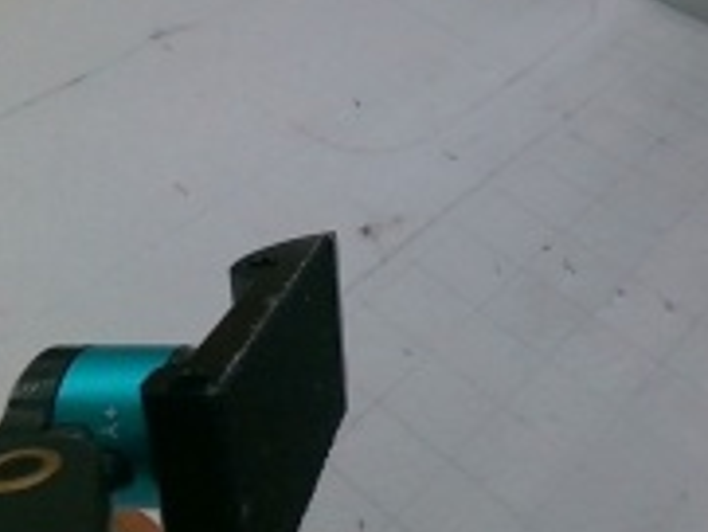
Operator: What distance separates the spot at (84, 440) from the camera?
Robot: Somewhere near 76 millimeters.
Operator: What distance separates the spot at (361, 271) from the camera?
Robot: Somewhere near 240 millimeters.
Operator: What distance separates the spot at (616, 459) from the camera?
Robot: Somewhere near 199 millimeters.
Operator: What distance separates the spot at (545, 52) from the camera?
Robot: Somewhere near 308 millimeters.
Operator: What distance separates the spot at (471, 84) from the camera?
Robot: Somewhere near 295 millimeters.
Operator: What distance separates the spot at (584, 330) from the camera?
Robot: Somewhere near 225 millimeters.
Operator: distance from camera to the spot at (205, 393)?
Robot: Somewhere near 74 millimeters.
